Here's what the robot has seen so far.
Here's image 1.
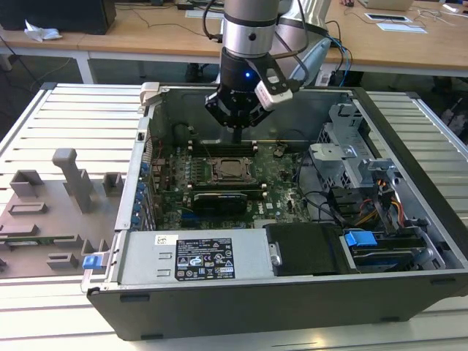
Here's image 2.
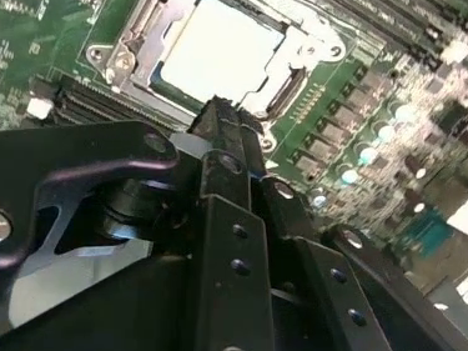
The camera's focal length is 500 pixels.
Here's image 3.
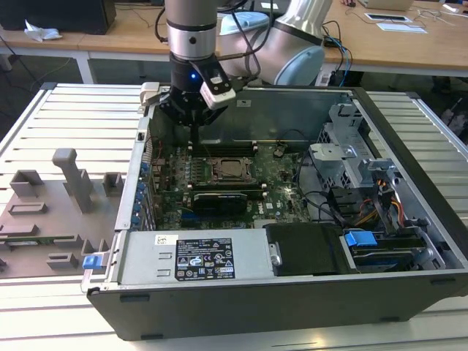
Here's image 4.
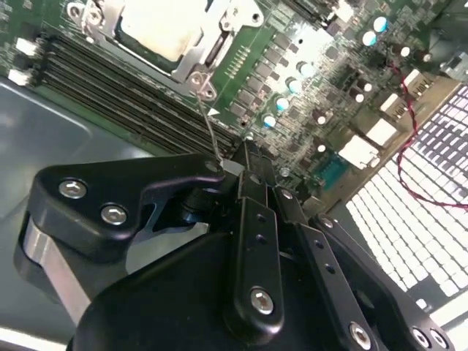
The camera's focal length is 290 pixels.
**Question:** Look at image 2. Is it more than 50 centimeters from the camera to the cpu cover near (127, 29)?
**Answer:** No.

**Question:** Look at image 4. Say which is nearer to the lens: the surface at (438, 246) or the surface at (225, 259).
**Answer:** The surface at (225, 259).

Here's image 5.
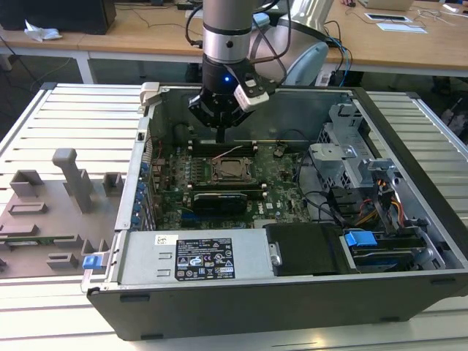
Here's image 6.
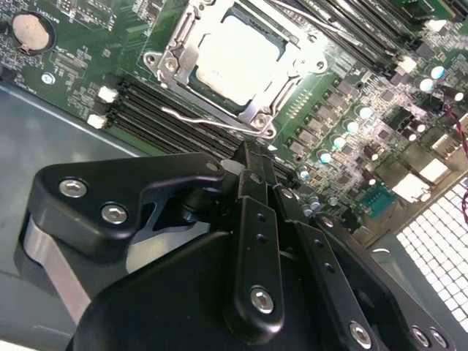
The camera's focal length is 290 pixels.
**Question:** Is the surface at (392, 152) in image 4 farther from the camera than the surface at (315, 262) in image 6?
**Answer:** Yes.

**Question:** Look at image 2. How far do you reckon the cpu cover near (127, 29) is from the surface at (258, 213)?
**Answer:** Approximately 12.5 centimeters.

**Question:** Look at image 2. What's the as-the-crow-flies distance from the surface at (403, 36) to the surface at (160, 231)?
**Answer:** Approximately 16.7 centimeters.

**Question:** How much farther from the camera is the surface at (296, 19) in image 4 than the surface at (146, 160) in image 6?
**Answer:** 8.3 centimeters.

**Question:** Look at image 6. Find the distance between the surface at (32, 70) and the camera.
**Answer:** Approximately 18.7 centimeters.

